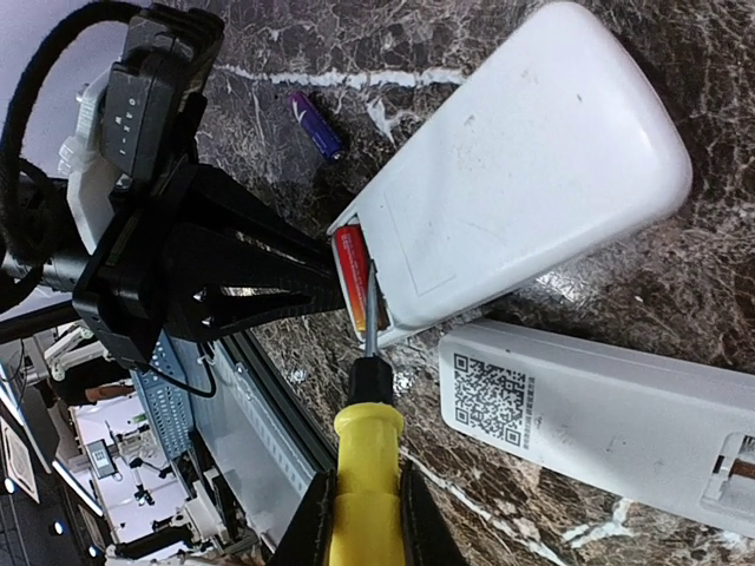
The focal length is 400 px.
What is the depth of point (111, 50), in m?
0.396
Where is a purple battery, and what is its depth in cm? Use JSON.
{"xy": [310, 118], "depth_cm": 16.5}
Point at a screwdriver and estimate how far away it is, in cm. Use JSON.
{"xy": [368, 539], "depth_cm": 6.6}
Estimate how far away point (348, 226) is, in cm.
15.1
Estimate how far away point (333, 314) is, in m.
0.208
